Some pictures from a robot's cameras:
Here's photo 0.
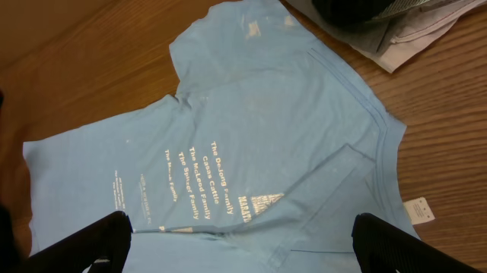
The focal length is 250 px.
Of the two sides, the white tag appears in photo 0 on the right.
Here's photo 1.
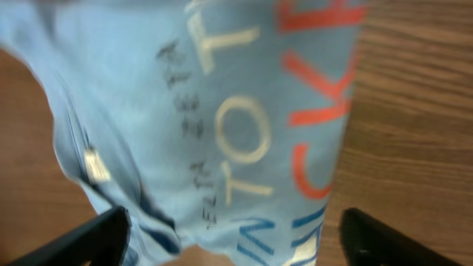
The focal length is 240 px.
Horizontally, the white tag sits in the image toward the left.
